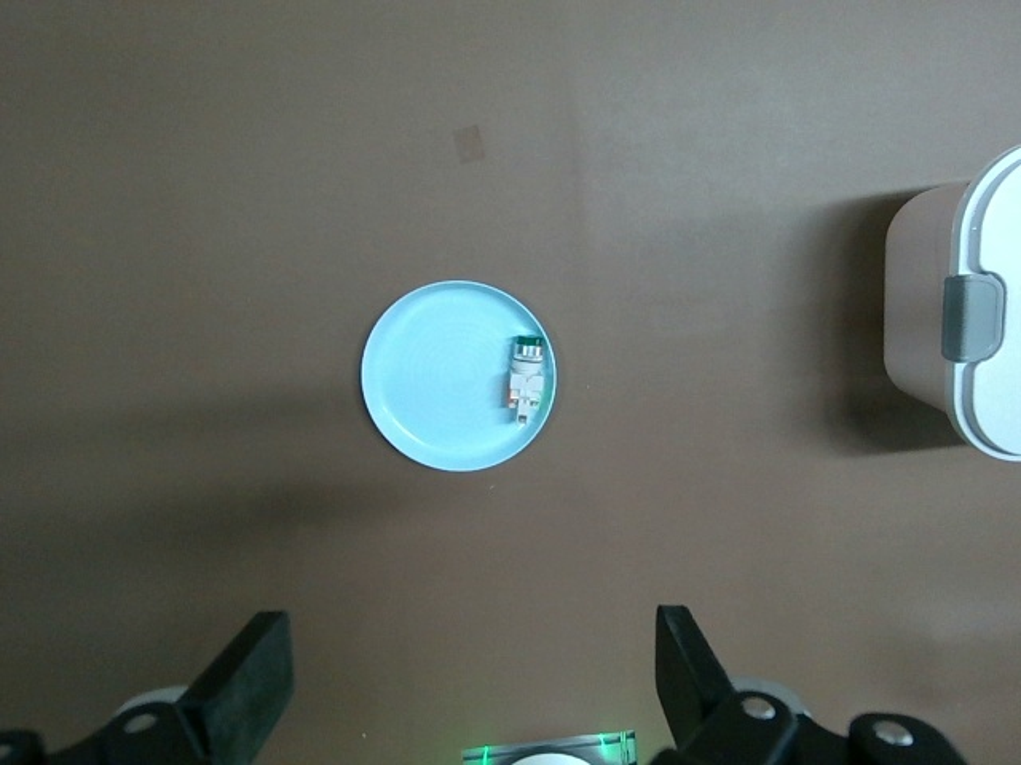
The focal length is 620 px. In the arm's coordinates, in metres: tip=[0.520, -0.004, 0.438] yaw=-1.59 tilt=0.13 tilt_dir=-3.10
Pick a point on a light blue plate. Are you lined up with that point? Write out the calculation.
Light blue plate: pixel (437, 349)
Spot straight below the gripper: (500, 353)
Error right in the image: about -0.059 m
Error up in the image: about 0.006 m
Image right, in the arm's axes = (cos(yaw), sin(yaw)) = (cos(-1.59), sin(-1.59)) = (-0.019, -1.000)
Image up, in the arm's axes = (-sin(yaw), cos(yaw)) = (1.000, -0.019)
Move = error right * image right + error up * image up = -0.059 * (-0.019, -1.000) + 0.006 * (1.000, -0.019) = (0.007, 0.059) m
Target = tip + move = (0.520, -0.004) + (0.007, 0.059) = (0.527, 0.055) m
Distance to move = sqrt(0.007^2 + 0.059^2) = 0.059 m
Lined up (within 0.02 m)? 0.059 >= 0.02, so no
